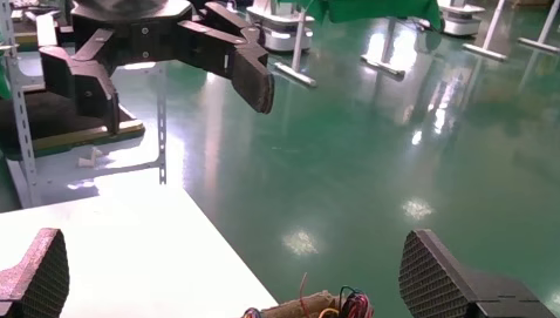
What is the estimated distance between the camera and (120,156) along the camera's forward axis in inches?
70.88

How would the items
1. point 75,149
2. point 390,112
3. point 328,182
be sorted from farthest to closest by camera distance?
point 390,112 > point 328,182 > point 75,149

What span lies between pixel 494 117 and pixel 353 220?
1511 mm

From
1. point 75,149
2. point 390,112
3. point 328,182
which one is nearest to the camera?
point 75,149

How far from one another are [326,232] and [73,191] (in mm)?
969

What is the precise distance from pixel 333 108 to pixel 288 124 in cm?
38.0

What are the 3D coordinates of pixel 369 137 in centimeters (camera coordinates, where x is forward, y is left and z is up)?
(284.1, -46.2, 10.5)

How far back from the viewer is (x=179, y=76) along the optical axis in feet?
11.410

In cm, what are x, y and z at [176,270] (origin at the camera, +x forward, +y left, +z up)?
(85.0, 17.7, -19.0)

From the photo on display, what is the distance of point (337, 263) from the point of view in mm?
1865

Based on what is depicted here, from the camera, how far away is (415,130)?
297.1 centimetres

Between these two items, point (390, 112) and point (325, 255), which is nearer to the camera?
point (325, 255)

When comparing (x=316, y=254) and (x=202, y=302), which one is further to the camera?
(x=316, y=254)

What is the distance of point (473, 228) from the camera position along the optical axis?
7.132ft

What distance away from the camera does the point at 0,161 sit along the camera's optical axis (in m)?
2.186

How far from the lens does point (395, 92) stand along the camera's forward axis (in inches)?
137.52

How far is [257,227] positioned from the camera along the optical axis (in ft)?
6.630

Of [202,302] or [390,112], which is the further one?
[390,112]

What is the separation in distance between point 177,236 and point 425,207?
61.77 inches

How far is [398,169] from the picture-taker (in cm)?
254.6

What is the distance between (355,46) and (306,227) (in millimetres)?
2608

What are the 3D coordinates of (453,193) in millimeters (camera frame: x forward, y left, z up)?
(2401, -759, -158)

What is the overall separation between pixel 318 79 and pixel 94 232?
284.4 cm
